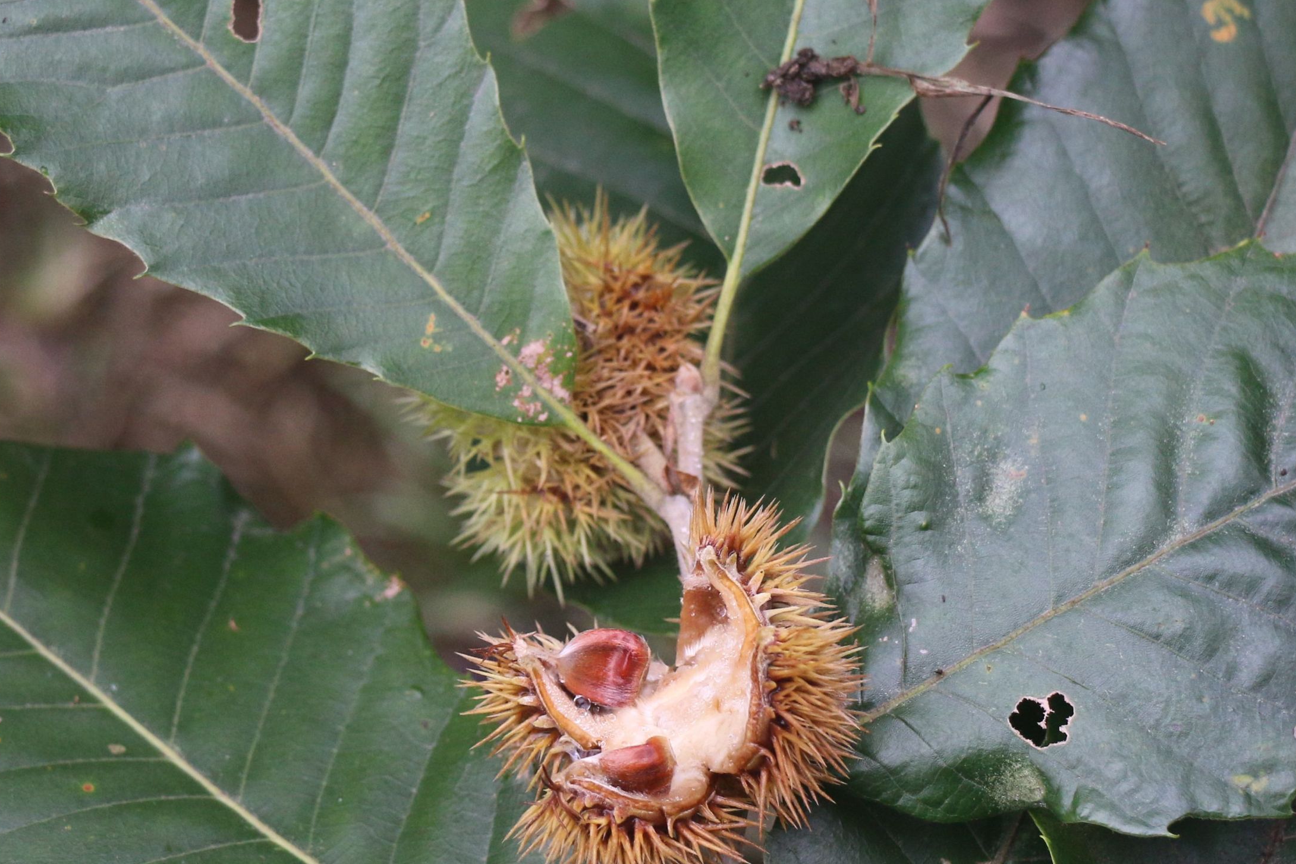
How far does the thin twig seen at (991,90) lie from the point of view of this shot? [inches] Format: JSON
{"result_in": 8.2}
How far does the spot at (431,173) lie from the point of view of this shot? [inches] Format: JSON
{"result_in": 8.1}
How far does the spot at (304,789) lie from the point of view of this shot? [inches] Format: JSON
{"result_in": 8.4}
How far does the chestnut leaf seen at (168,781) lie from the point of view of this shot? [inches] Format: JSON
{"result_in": 8.4}
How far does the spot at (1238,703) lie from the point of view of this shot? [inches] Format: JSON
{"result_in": 7.3}
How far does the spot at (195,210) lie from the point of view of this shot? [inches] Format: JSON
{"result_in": 7.9}
